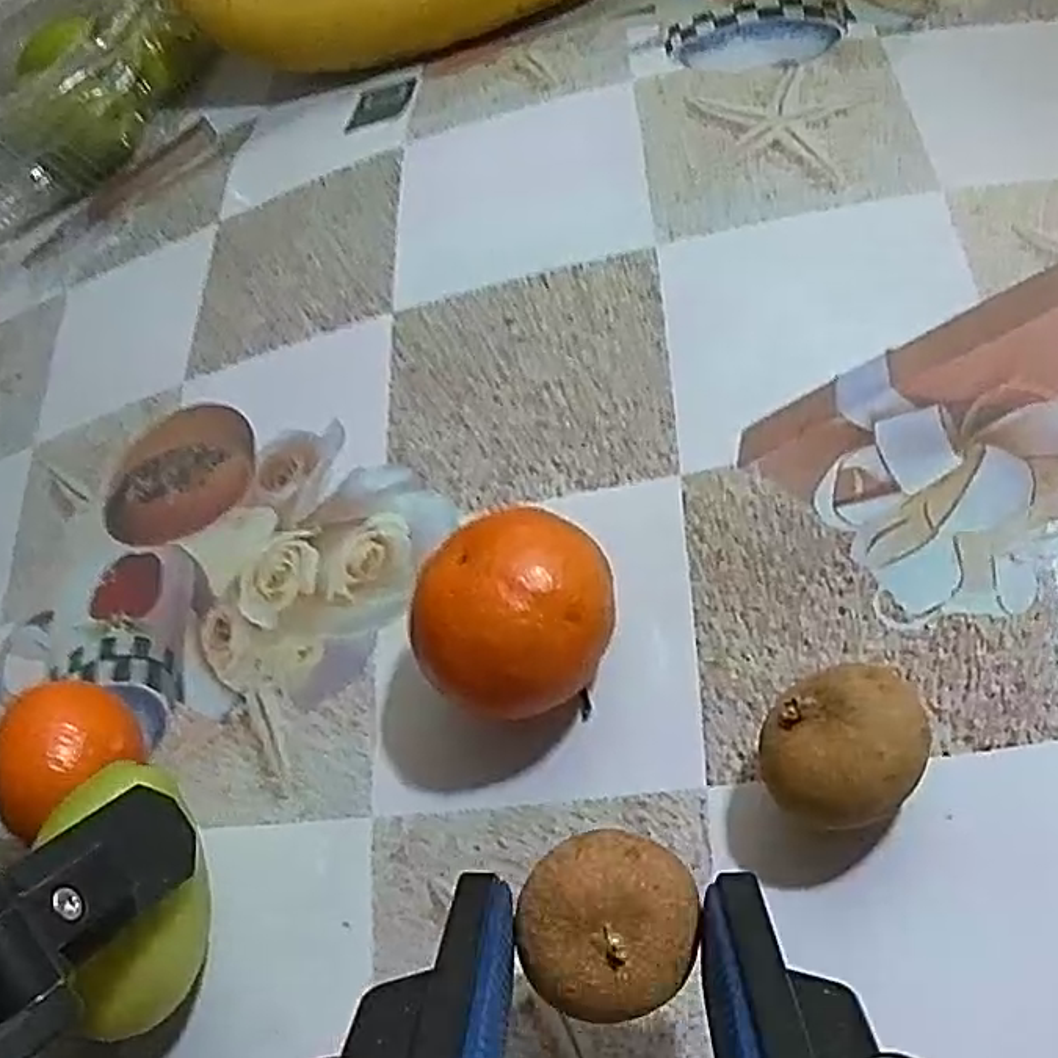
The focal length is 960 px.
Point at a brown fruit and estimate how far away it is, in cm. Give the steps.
Location: (848, 735)
Edge pixels: (759, 746), (930, 746)
Apparent size = 930 - 759 = 171 px
Real size ≈ 2.6 cm
Depth = focal length · real size / apparent size = 960 · 2.6 / 171 = 14.6 cm
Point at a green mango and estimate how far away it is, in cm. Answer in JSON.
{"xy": [143, 975], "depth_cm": 15.7}
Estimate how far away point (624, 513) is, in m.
0.186
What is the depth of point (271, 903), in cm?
18.5
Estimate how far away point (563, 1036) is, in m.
0.159
